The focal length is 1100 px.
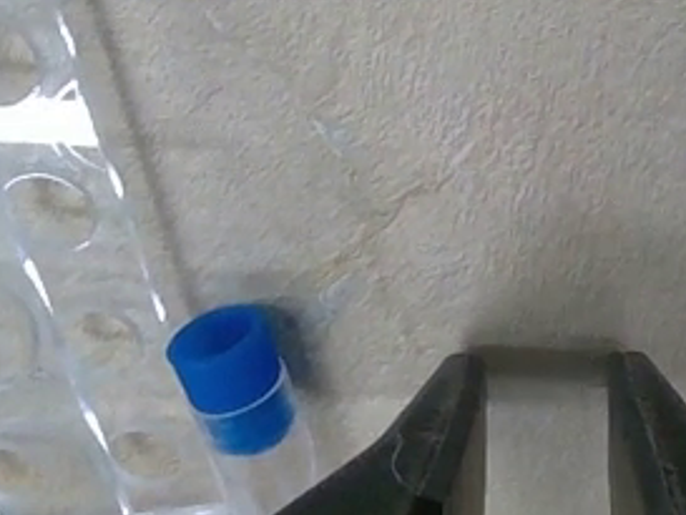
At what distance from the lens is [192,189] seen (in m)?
0.14

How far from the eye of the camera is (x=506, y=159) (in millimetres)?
135

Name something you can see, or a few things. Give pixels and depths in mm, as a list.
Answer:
- blue-capped tube [232,385]: 142 mm

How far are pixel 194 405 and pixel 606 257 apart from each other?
0.06 metres

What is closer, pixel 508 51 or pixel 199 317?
pixel 508 51

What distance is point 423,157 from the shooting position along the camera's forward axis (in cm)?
13.6

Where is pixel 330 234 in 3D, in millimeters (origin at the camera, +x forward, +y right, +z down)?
(143, -1, -3)

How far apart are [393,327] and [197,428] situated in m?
0.03

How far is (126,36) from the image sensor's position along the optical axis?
0.13 meters

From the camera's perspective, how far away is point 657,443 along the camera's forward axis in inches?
4.05

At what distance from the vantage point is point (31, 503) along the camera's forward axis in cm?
16.8

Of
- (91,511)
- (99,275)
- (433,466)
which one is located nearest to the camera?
(433,466)

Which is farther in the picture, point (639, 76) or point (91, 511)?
point (91, 511)

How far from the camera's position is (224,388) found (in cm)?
14.2

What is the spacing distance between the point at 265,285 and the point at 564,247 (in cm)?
3.9

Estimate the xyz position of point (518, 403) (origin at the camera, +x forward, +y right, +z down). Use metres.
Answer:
(0.153, 0.025, 0.021)

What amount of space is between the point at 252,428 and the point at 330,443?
0.02m

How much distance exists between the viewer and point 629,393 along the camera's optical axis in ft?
0.40
